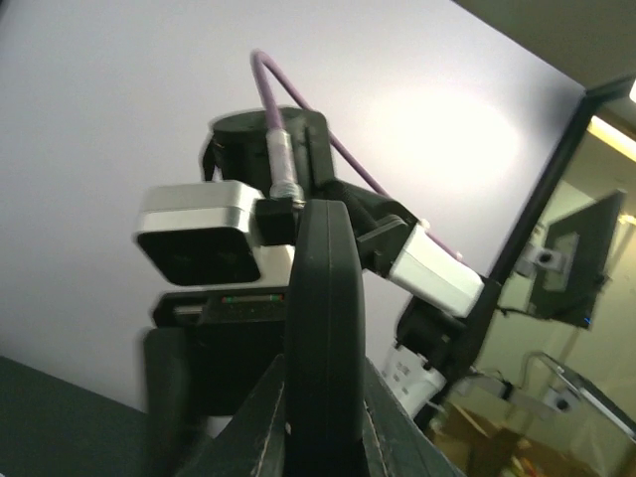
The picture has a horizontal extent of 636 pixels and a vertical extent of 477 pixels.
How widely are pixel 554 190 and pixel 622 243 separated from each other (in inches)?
106.03

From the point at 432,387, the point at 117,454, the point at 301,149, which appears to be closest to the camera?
the point at 301,149

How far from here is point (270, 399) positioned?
0.069m

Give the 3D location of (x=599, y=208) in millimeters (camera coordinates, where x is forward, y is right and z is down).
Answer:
(683, 496, -59)

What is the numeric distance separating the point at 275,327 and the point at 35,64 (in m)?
0.740

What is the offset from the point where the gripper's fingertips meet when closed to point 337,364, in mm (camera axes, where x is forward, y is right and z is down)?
(-34, 2, -14)

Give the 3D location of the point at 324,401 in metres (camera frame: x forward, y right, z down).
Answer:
(0.061, 0.001, 0.025)

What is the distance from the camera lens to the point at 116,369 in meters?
0.704

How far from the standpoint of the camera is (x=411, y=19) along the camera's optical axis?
0.714 m

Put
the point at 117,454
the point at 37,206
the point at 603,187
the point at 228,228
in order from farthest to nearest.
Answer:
the point at 603,187, the point at 37,206, the point at 117,454, the point at 228,228

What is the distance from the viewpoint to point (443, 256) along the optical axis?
1.194 feet

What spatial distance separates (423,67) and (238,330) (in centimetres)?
69.9

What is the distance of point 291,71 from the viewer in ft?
2.289

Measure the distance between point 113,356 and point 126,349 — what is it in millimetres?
26

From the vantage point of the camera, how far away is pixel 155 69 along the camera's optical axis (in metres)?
0.671

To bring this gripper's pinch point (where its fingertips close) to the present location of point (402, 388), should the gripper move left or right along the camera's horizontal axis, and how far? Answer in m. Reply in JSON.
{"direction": "right", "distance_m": 0.095}

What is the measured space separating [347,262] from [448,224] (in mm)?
738

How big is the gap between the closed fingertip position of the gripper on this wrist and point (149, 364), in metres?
0.098

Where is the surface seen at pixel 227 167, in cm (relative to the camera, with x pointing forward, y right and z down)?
(23.6, -5.5, -4.5)

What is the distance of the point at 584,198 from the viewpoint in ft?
8.579

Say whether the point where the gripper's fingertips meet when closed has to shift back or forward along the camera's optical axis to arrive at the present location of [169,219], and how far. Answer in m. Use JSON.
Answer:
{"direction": "forward", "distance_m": 0.050}

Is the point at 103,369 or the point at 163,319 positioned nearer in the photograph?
the point at 163,319

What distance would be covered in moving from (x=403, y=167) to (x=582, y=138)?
369mm

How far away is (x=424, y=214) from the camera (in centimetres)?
75.5

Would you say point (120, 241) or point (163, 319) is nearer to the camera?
point (163, 319)

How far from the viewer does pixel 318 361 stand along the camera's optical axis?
0.202 feet

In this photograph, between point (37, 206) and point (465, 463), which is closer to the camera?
point (37, 206)
